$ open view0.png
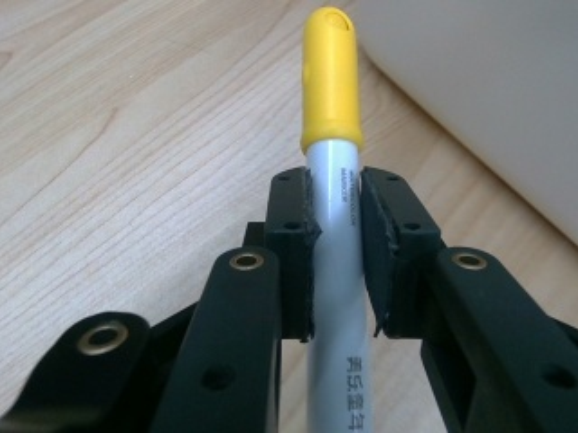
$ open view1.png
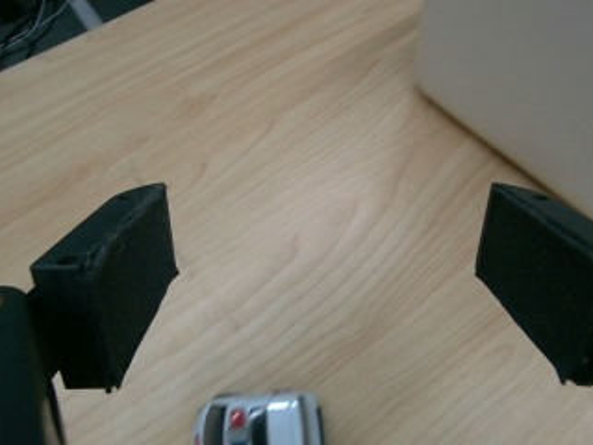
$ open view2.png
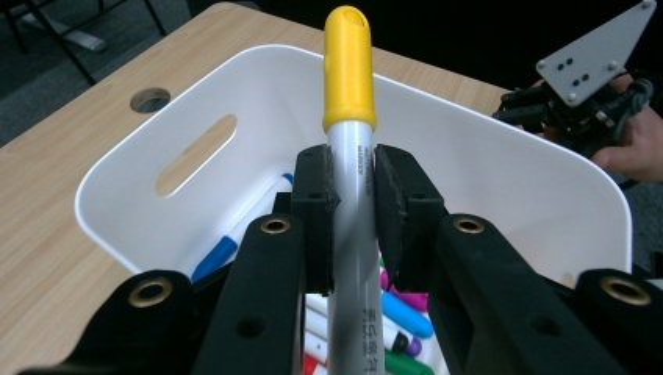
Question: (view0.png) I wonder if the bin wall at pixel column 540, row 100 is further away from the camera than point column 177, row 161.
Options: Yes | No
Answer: No

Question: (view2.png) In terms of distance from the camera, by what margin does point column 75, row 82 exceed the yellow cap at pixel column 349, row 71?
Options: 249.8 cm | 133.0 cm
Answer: 133.0 cm

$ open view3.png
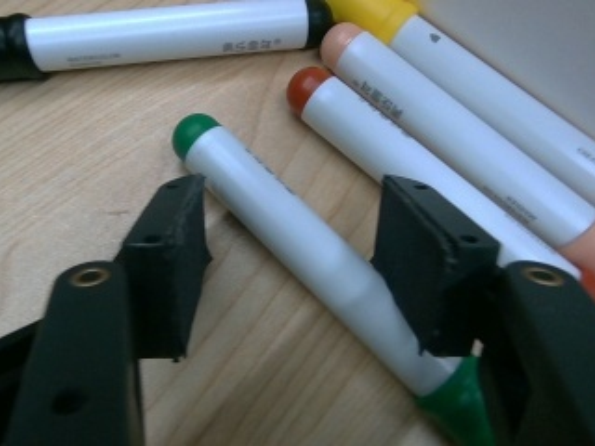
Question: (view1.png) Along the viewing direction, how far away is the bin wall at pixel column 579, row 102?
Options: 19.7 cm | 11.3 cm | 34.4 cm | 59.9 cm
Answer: 19.7 cm

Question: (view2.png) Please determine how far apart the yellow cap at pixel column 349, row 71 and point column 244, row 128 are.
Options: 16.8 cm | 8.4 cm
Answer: 16.8 cm

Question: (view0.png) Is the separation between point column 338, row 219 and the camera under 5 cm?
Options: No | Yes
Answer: No

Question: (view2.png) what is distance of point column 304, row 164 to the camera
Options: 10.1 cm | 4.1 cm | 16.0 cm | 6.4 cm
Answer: 10.1 cm

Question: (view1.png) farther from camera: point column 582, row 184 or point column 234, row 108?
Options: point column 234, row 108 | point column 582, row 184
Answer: point column 234, row 108

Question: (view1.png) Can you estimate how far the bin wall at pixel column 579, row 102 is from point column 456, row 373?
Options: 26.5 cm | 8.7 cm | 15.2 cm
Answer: 15.2 cm

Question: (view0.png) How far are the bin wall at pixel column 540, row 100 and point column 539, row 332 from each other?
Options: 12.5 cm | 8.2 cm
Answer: 8.2 cm

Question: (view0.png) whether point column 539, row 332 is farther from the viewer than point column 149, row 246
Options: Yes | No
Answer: No

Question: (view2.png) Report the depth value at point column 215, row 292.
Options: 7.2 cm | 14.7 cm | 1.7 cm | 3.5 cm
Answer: 7.2 cm

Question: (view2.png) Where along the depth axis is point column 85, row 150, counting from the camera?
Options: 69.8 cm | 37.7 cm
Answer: 37.7 cm

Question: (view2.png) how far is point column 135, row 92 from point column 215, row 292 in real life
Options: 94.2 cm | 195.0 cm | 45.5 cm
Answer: 45.5 cm

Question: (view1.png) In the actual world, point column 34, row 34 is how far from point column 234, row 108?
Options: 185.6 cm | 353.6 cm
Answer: 185.6 cm

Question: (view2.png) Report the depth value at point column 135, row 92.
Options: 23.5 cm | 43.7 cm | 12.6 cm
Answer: 43.7 cm

